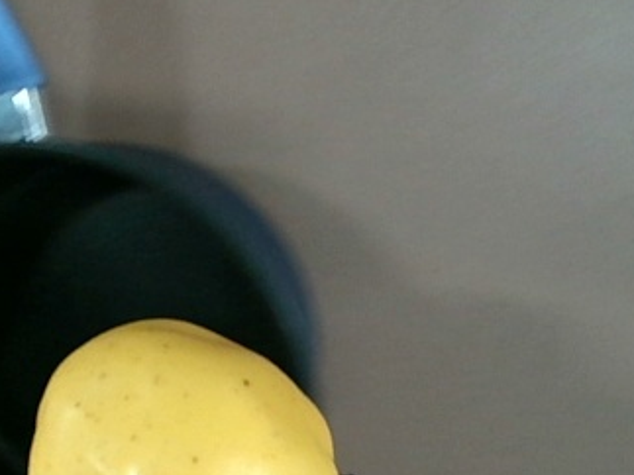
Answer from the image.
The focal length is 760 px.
Checking: how far is the surface at <540, 466> from my camera right now? Answer in a sentence. Answer: The surface at <540, 466> is at a depth of 30 centimeters.
Depth reading at the surface at <475, 199>? Answer in a sentence. Answer: The range from the camera to the surface at <475, 199> is 29 centimeters.
From this vantage point, how far off is the surface at <287, 99>? Answer in a sentence. Answer: In this image, the depth of the surface at <287, 99> is roughly 29 centimeters.
Distance from camera to the surface at <154, 81>: does it exceed 70 centimeters? Yes or no? Answer: no
Please tell me the depth of the surface at <4, 442> as seen from the camera. Answer in a sentence. Answer: The photo places the surface at <4, 442> at a depth of 31 centimeters.
From this vantage point, how far off is the surface at <389, 383>? Answer in a sentence. Answer: The distance between the lens and the surface at <389, 383> is 30 centimeters.
Depth estimate for the surface at <252, 199>, please. Answer in a sentence. Answer: The distance between the lens and the surface at <252, 199> is 29 centimeters.
